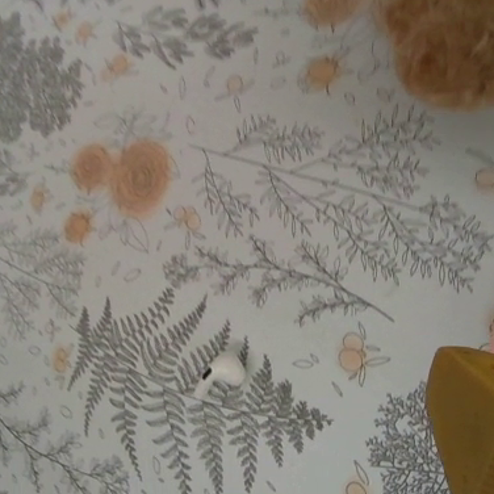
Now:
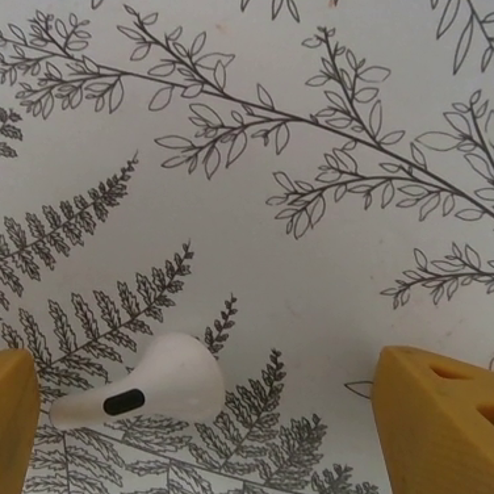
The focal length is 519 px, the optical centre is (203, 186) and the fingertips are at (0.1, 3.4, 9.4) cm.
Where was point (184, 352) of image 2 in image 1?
[227, 356]
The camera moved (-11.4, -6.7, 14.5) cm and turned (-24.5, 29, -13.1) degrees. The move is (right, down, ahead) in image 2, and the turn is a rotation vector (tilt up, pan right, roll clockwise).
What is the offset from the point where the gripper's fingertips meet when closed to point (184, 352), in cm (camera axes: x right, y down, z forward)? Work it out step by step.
Match in image 1: (227, 356)
Lens distortion: small
With the camera's turn undone = (227, 356) rotated by (24.5, -29, 13.1) degrees = (-68, 100)
Shift in x = -68 − 184 = -252 px
Pixels from centre = -68 − 203 = -271 px
Depth = (focal length × move right − pixels from centre × move ahead) / shift = (519 × (-11.4) − (-271) × 14.5) / (-252) = (-5916.6 − (-3929.5)) / (-252) = -1987.1 / (-252) = 7.9 cm
Right of the camera = (x − centre x) × depth / focal length = (184 − 203) × 7.9 / 519 = -0.3 cm
Down from the camera = (y − centre y) × depth / focal length = (352 − 186) × 7.9 / 519 = 2.5 cm
From the fingertips = (right, down, depth) − fingertips = (-0.3, 2.5, 7.9) − (0.1, 3.4, 9.4) = (-0.4, -0.9, -1.5) cm
Between the fingers? maybe
